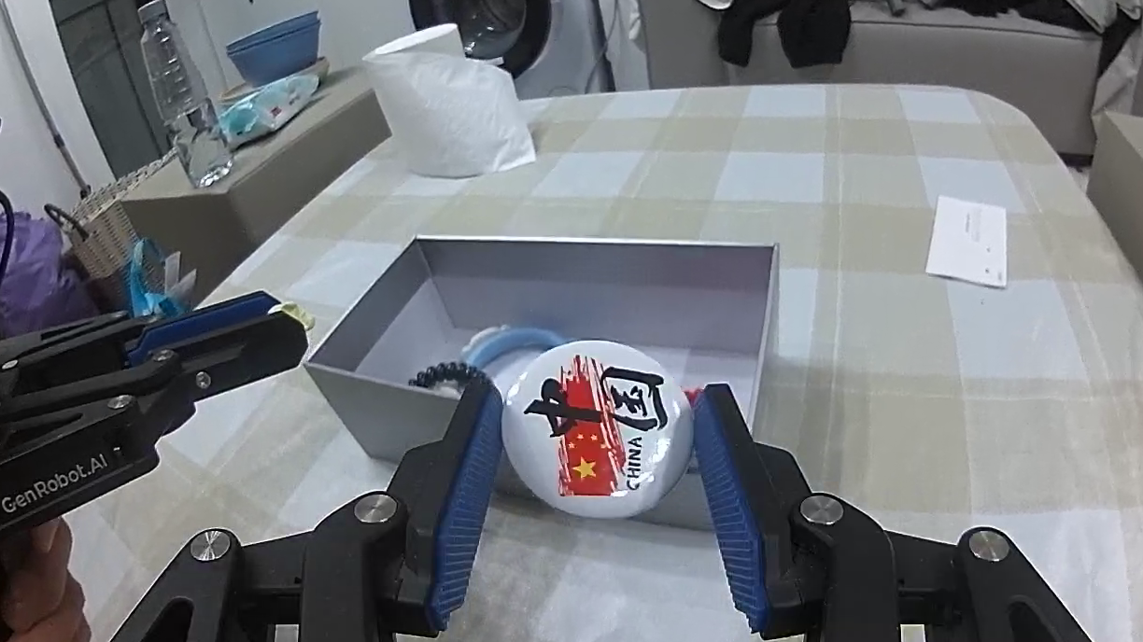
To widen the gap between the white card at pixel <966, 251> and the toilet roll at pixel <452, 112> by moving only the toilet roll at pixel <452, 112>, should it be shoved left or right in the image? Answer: Left.
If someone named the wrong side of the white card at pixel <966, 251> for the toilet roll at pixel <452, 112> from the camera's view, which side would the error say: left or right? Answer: Right.
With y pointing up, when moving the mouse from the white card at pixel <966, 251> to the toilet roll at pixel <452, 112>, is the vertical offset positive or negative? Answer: Positive.
